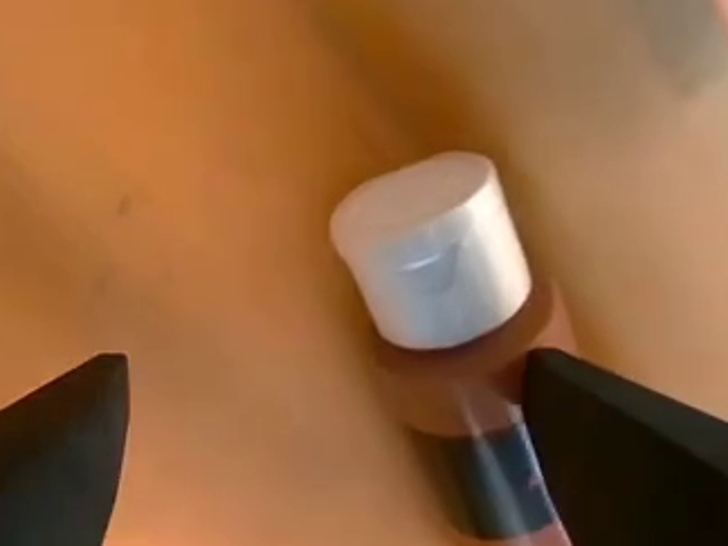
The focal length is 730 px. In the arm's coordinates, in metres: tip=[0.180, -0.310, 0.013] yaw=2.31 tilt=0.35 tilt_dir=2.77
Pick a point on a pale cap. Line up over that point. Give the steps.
Pale cap: at (441, 266)
Spot straight below the gripper: (289, 328)
Gap right in the picture ≈ 0.014 m
Gap up in the picture ≈ 0.017 m
Picture right, in the arm's axes = (cos(yaw), sin(yaw)) = (cos(2.31), sin(2.31)) = (-0.674, 0.739)
Picture up, in the arm's axes = (-sin(yaw), cos(yaw)) = (-0.739, -0.674)
Move = gap right · picture right + gap up · picture up = 0.014 · (-0.674, 0.739) + 0.017 · (-0.739, -0.674) = (-0.022, -0.001) m
New position = tip + move = (0.180, -0.310) + (-0.022, -0.001) = (0.158, -0.311) m
Length of the move = √((-0.022)² + (-0.001)²) = 0.022 m
Lined up before moving (within 0.02 m)? 0.022 ≥ 0.02, so no
